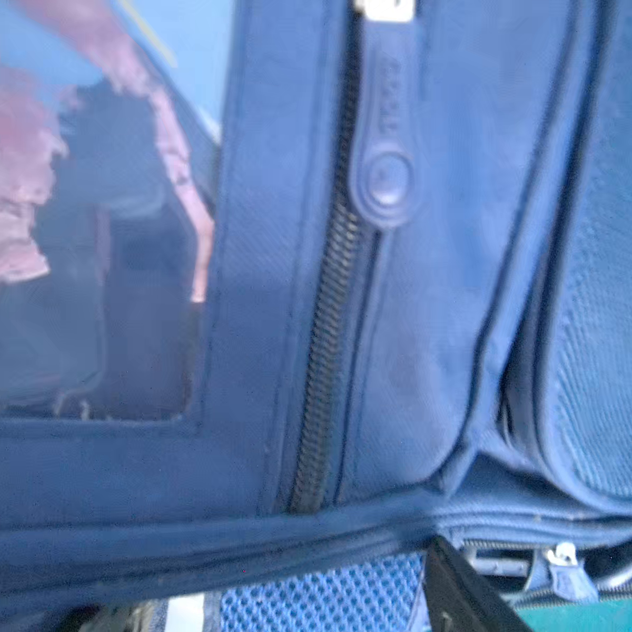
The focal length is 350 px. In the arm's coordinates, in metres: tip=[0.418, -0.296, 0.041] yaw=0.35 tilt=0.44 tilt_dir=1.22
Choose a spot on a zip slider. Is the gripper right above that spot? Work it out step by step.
Zip slider: pixel (385, 187)
Where the gripper would land: (292, 528)
Error right in the picture ≈ 0.013 m
Error up in the picture ≈ 0.078 m
Picture right, in the arm's axes = (cos(yaw), sin(yaw)) = (cos(0.35), sin(0.35)) = (0.939, 0.343)
Picture up, in the arm's axes = (-sin(yaw), cos(yaw)) = (-0.343, 0.939)
Move = error right * picture right + error up * picture up = 0.013 * (0.939, 0.343) + 0.078 * (-0.343, 0.939) = (-0.015, 0.078) m
Target = tip + move = (0.418, -0.296) + (-0.015, 0.078) = (0.403, -0.218) m
Length of the move = sqrt((-0.015)^2 + 0.078^2) = 0.079 m
Lined up (within 0.02 m)? 0.079 >= 0.02, so no
